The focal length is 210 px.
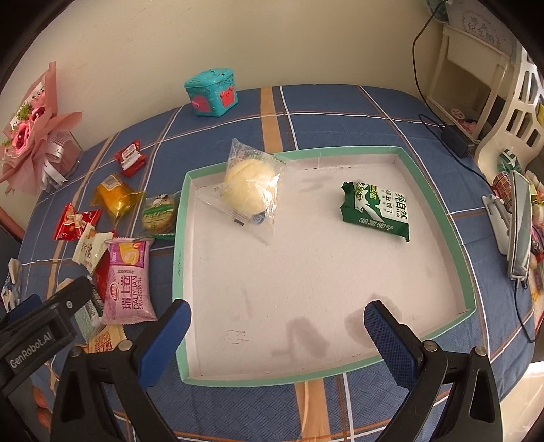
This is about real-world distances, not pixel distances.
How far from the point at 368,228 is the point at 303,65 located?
0.436 m

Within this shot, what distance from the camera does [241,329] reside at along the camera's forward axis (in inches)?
7.03

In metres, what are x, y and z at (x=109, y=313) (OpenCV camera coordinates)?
(-0.169, 0.076, 0.153)

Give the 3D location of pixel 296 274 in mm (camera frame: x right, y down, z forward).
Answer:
(20, 34, 198)

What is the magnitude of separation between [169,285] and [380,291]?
22.0 cm

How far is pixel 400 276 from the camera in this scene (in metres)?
0.186

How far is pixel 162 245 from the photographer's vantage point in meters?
0.226

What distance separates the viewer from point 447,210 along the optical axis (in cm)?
21.8

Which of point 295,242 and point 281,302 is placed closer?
point 281,302

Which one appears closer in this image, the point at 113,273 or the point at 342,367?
the point at 342,367

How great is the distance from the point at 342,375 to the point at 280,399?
59 mm

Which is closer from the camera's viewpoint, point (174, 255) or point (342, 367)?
point (342, 367)

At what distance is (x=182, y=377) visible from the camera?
0.134m

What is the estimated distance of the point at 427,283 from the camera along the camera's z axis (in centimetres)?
17.9

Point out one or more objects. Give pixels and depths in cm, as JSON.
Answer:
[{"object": "tray", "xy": [179, 258], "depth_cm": 18.8}, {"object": "bun", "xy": [248, 185], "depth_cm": 19.6}, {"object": "green pack", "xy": [376, 211], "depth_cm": 19.1}]

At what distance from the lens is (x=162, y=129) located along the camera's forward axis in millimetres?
349

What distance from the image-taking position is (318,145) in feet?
0.913

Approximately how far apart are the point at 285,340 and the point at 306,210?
13.7cm
